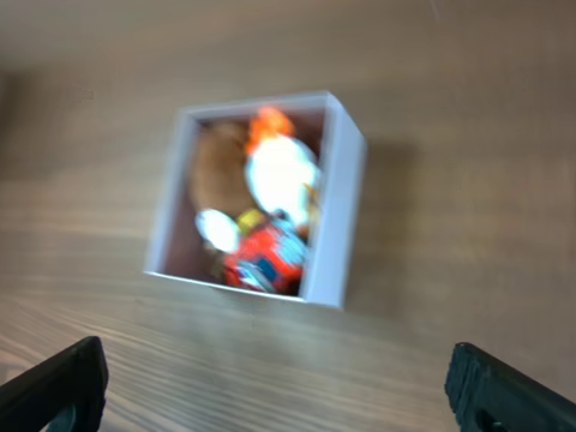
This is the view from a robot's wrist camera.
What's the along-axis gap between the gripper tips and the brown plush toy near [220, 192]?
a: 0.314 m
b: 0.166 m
a
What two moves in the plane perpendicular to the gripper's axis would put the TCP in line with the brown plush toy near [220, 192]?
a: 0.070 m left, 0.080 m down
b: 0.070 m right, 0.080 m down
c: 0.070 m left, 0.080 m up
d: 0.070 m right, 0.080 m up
a
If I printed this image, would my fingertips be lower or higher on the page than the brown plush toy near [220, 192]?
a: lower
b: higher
a
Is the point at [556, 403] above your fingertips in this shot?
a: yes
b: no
b
